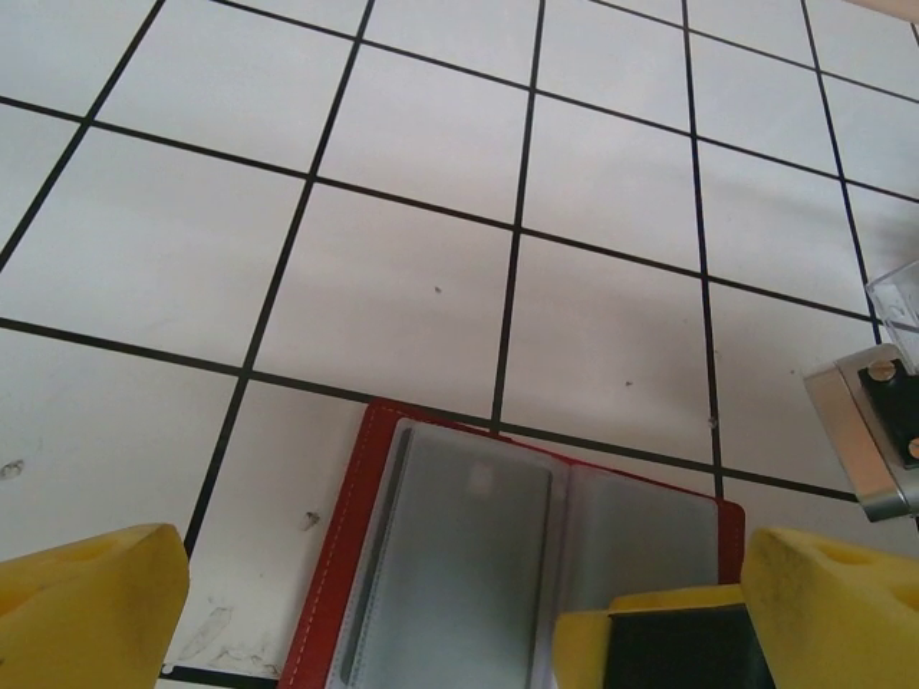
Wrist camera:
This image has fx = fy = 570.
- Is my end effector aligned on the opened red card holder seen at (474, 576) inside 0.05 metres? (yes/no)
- No
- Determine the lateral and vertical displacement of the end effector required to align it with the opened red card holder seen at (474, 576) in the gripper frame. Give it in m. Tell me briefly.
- It's 0.004 metres to the right and 0.087 metres down.
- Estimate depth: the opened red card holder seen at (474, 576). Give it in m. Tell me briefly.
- Estimated at 0.198 metres.
